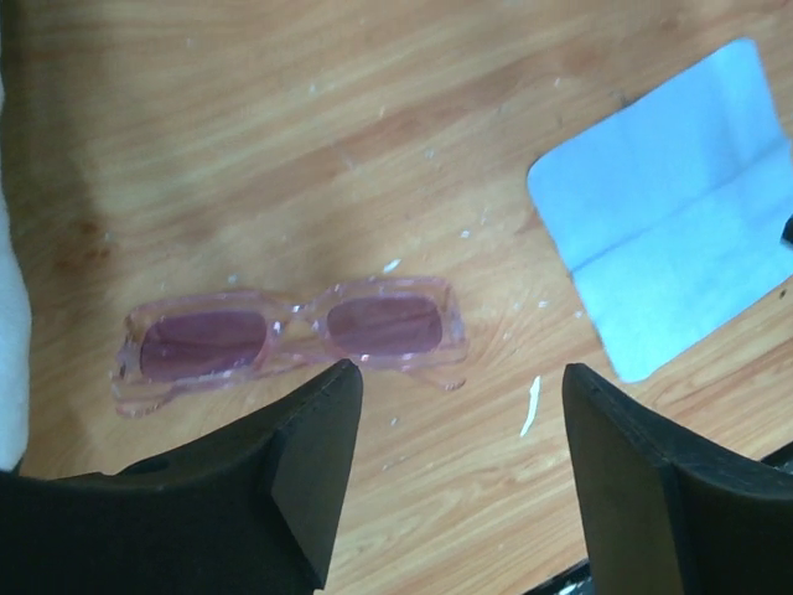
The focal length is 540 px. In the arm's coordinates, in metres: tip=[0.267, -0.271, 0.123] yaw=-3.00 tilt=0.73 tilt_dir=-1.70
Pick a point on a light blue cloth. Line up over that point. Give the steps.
Light blue cloth: at (667, 192)
Going straight down, the gripper lands at: (411, 305)
Gap right in the image ≈ 0.134 m
Gap up in the image ≈ 0.054 m
Image right, in the arm's axes = (cos(yaw), sin(yaw)) = (cos(-3.00), sin(-3.00)) = (-0.990, -0.141)
Image up, in the arm's axes = (-sin(yaw), cos(yaw)) = (0.141, -0.990)
Move = gap right * image right + gap up * image up = 0.134 * (-0.990, -0.141) + 0.054 * (0.141, -0.990) = (-0.125, -0.072) m
Goal = tip + move = (0.267, -0.271) + (-0.125, -0.072) = (0.142, -0.343) m
Distance to move = sqrt((-0.125)^2 + (-0.072)^2) = 0.144 m
Lined up to begin with (within 0.02 m)? 0.144 >= 0.02, so no
